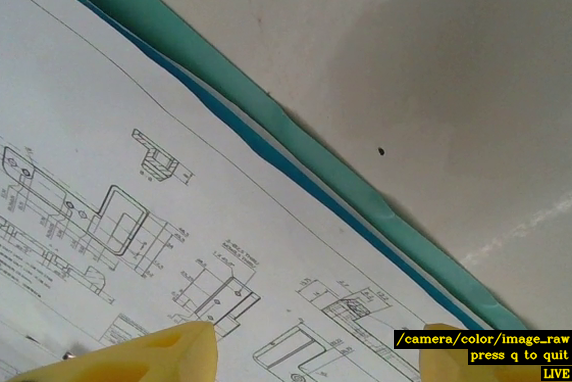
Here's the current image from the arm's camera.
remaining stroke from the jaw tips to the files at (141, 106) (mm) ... 63
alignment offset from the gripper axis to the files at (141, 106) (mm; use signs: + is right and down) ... (-59, -40)
